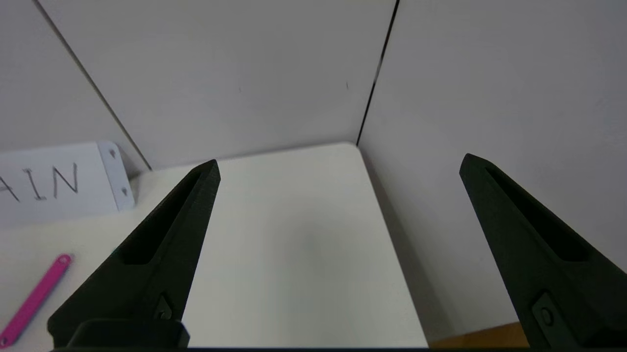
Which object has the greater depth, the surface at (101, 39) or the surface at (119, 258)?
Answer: It's the surface at (101, 39).
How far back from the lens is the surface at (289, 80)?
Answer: It's 19 in away.
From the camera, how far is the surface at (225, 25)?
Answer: 15 in from the camera.
